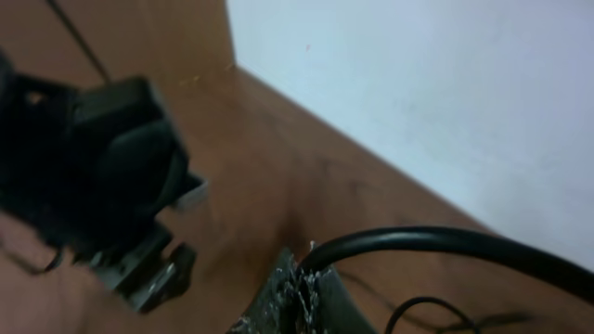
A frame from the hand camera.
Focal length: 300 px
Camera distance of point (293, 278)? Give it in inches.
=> 3.0 in
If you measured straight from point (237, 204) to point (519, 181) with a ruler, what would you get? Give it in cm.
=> 46.6 cm
